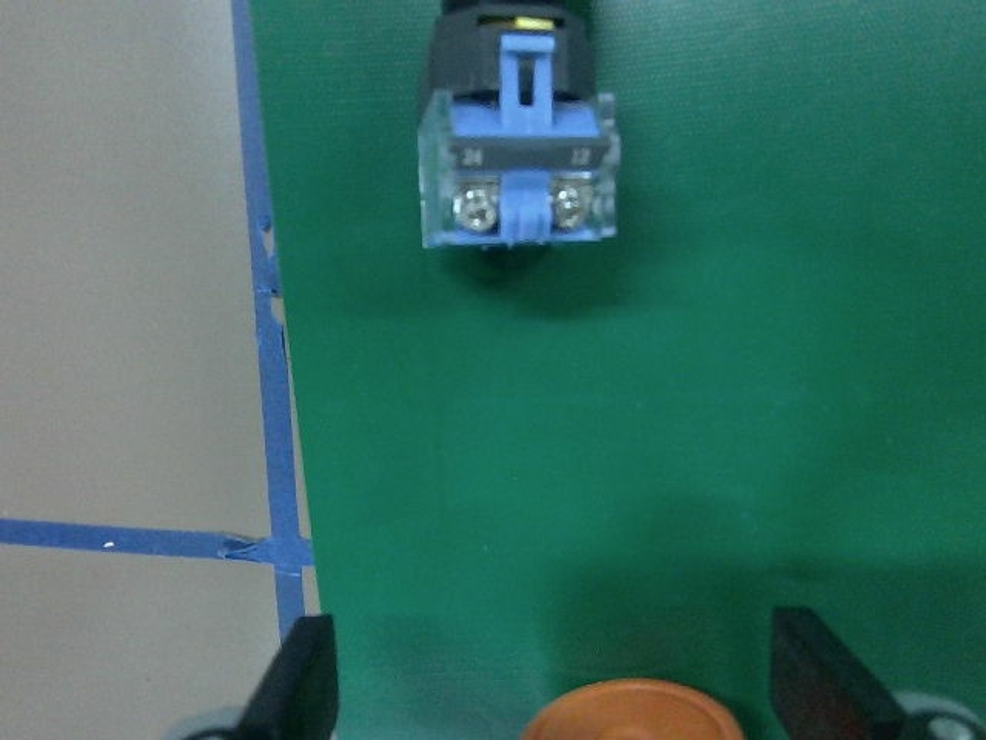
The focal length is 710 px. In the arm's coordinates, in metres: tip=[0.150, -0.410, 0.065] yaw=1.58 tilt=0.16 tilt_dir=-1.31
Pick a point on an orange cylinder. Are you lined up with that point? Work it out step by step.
Orange cylinder: pixel (623, 713)
Where the gripper would land: (552, 623)
Gap right in the picture: about 0.016 m
Gap up in the picture: about -0.020 m
Picture right, in the arm's axes = (cos(yaw), sin(yaw)) = (cos(1.58), sin(1.58)) = (-0.009, 1.000)
Picture up, in the arm's axes = (-sin(yaw), cos(yaw)) = (-1.000, -0.009)
Move = gap right * picture right + gap up * picture up = 0.016 * (-0.009, 1.000) + (-0.020) * (-1.000, -0.009) = (0.020, 0.016) m
Target = tip + move = (0.150, -0.410) + (0.020, 0.016) = (0.170, -0.394) m
Length of the move = sqrt(0.020^2 + 0.016^2) = 0.026 m
Lined up (within 0.02 m)? 0.026 >= 0.02, so no
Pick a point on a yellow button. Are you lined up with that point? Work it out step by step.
Yellow button: pixel (518, 148)
Where the gripper would land: (552, 623)
Gap right in the picture: about -0.004 m
Gap up in the picture: about 0.102 m
Picture right, in the arm's axes = (cos(yaw), sin(yaw)) = (cos(1.58), sin(1.58)) = (-0.009, 1.000)
Picture up, in the arm's axes = (-sin(yaw), cos(yaw)) = (-1.000, -0.009)
Move = gap right * picture right + gap up * picture up = -0.004 * (-0.009, 1.000) + 0.102 * (-1.000, -0.009) = (-0.102, -0.005) m
Target = tip + move = (0.150, -0.410) + (-0.102, -0.005) = (0.048, -0.415) m
Length of the move = sqrt((-0.102)^2 + (-0.005)^2) = 0.102 m
Lined up (within 0.02 m)? 0.102 >= 0.02, so no
